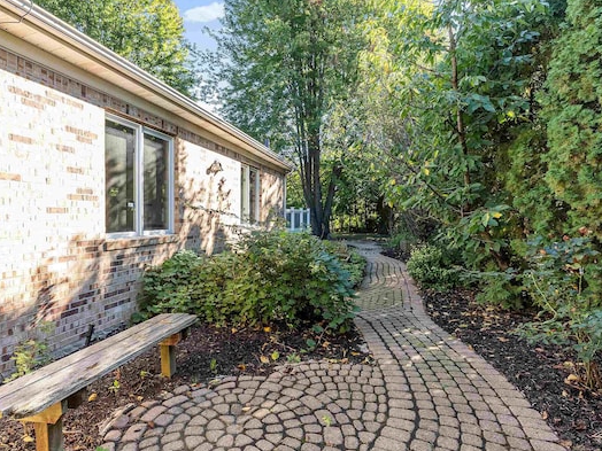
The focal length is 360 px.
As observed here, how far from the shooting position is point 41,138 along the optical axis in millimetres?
3425

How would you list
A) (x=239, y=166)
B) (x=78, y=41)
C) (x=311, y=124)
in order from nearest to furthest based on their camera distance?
1. (x=78, y=41)
2. (x=239, y=166)
3. (x=311, y=124)

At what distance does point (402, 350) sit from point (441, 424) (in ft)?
4.53

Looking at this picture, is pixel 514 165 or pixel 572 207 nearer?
pixel 572 207

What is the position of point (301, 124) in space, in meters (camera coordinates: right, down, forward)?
(0.00, -3.82, 13.72)

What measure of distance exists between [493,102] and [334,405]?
4.25m

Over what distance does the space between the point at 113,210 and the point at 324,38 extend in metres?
11.0

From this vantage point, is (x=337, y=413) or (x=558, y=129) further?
(x=558, y=129)

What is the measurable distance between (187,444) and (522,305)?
4.65m

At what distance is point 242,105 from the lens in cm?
1518

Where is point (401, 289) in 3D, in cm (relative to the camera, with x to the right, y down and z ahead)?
(186, 120, 690)

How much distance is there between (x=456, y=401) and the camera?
283 centimetres

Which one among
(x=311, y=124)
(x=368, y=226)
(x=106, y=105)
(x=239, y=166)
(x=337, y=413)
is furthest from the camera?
(x=368, y=226)

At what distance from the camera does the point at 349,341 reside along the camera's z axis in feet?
13.8

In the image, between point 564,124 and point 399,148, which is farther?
point 399,148

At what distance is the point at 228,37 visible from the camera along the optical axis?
49.5ft

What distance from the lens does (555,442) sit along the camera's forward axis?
2323mm

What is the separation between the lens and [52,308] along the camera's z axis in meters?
3.49

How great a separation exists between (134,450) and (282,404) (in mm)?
1030

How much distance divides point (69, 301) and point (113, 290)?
0.64 metres

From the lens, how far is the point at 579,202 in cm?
371

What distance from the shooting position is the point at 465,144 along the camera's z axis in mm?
4982

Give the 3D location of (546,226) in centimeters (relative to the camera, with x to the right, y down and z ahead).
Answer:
(274, 1, 422)
